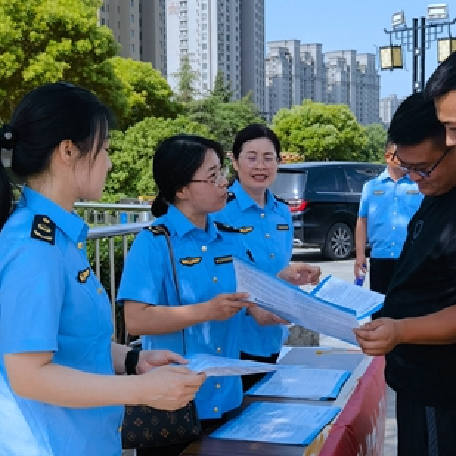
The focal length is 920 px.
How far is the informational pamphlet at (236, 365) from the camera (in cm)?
200.0
